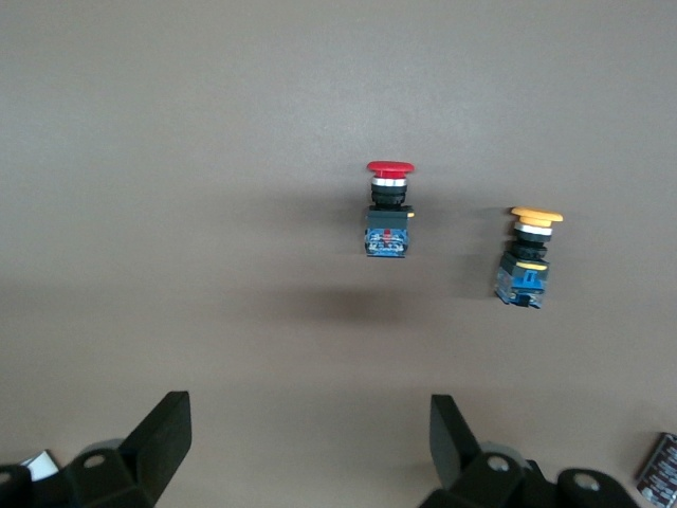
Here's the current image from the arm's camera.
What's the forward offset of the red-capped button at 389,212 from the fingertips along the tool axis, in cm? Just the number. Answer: 17.8
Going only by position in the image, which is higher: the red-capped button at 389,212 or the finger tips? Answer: the red-capped button at 389,212
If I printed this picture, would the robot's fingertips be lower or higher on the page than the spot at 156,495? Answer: higher
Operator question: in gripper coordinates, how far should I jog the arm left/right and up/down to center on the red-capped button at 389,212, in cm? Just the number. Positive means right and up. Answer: 5.2, 7.5
